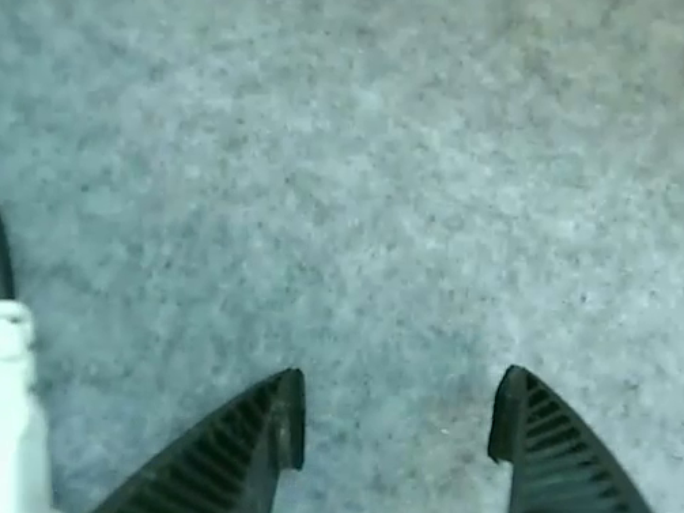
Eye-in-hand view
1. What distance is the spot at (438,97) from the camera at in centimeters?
15.9
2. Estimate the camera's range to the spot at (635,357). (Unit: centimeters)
15.8
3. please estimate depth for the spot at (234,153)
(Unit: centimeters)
14.3
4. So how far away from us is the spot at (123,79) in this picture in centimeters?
13.9
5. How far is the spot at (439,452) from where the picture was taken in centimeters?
14.0
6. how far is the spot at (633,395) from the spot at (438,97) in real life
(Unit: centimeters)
9.1
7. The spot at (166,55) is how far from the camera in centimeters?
14.3
